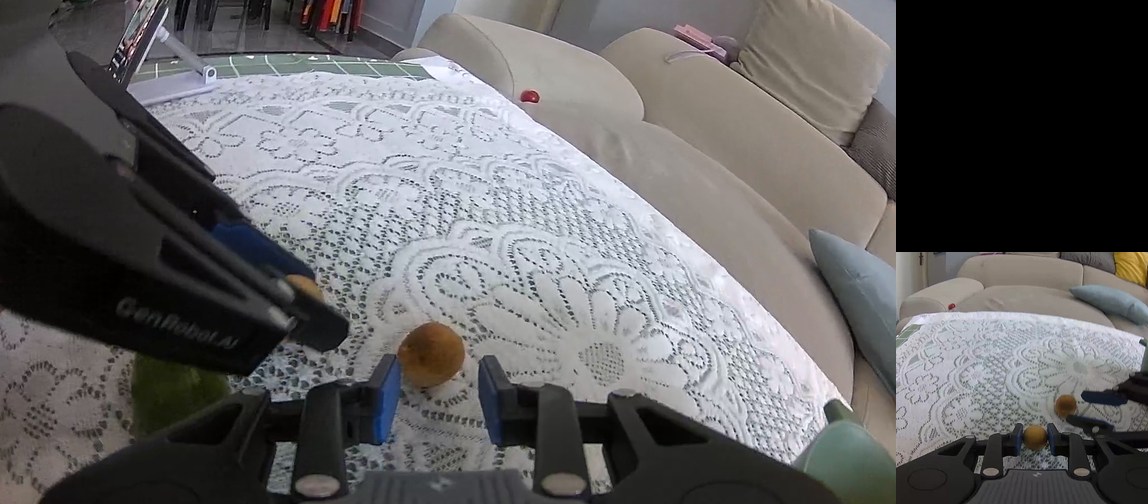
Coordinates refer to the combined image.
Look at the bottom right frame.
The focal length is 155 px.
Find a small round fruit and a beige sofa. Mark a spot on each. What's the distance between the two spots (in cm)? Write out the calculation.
Small round fruit: at (1035, 438), depth ≈ 12.9 cm
Beige sofa: at (1025, 279), depth ≈ 91.8 cm
Offset in the image plane ≈ 85.7 cm
Depth offset = 91.8 − 12.9 = 78.9 cm
Straight-line distance = √(offset in the image plane² + depth offset²) = √(85.7² + 78.9²) = 116.5 cm
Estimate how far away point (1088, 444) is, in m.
0.093
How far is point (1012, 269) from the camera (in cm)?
87.5
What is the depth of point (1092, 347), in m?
0.343
